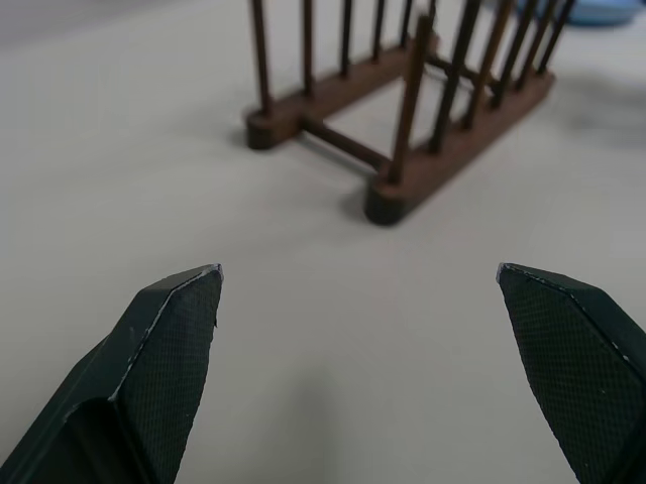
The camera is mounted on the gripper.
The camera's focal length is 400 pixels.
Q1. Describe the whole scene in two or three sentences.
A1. A brown rack with upright rods stands on a plain, pale surface, with part of a blue object visible behind it at the upper right. Two dark gripper fingers with textured inner faces reach in from the lower left and lower right. The background is slightly blurry.

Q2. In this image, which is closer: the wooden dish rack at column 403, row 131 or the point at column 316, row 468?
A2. The point at column 316, row 468.

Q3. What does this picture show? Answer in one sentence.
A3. It shows a robot gripper's two open fingers facing a brown slatted rack on a pale surface, with a bit of a blue object in the background.

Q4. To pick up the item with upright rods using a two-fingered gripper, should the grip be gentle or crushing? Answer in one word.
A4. Gentle

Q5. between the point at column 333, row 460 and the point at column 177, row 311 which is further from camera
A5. The point at column 333, row 460.

